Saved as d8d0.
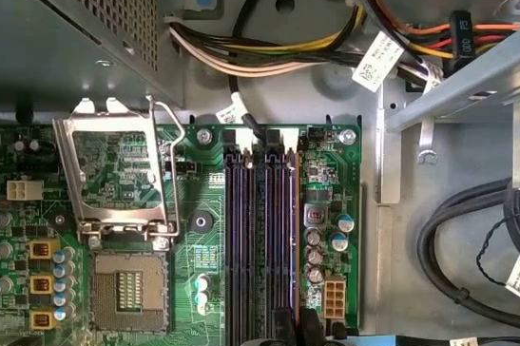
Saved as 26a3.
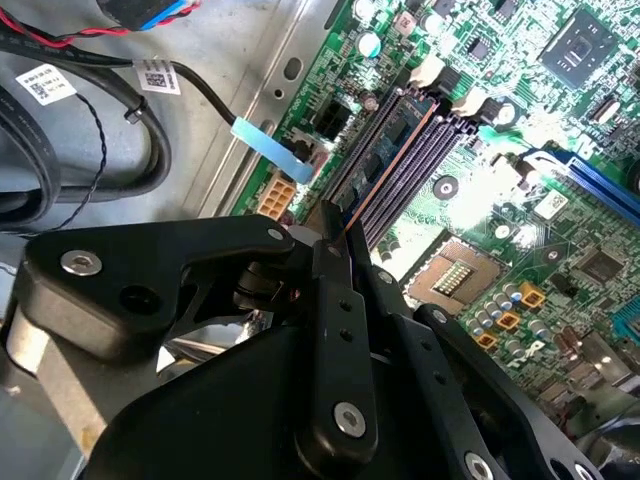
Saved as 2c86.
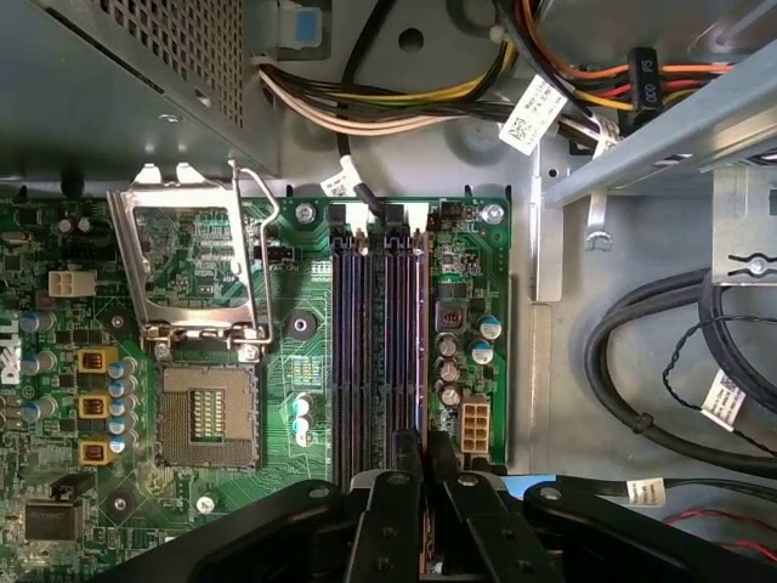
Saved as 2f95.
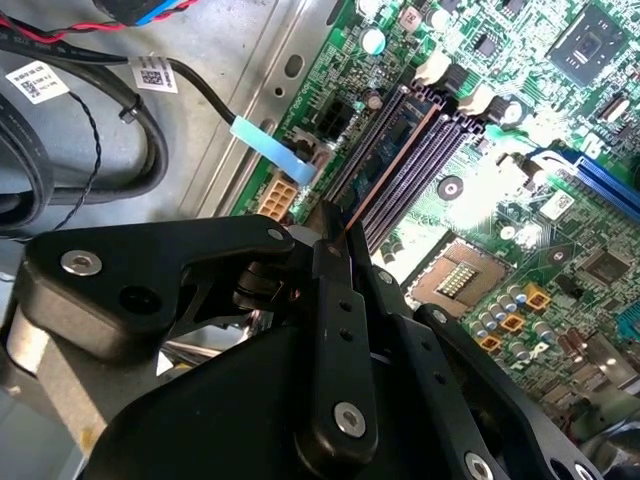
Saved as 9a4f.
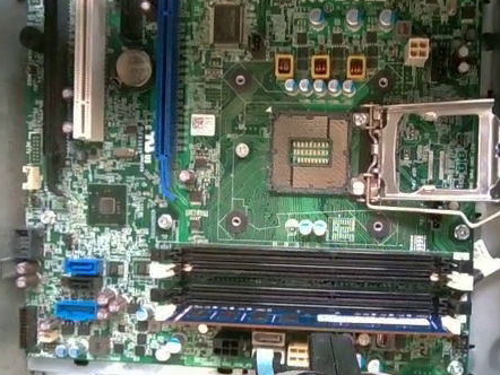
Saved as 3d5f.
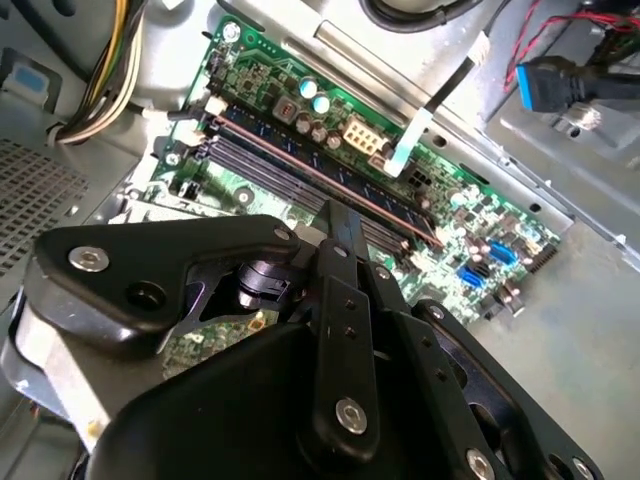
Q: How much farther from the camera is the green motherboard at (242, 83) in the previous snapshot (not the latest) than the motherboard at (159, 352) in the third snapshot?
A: 4.8 centimeters
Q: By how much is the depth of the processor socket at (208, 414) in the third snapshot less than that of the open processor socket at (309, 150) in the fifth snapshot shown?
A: 4.4 centimeters
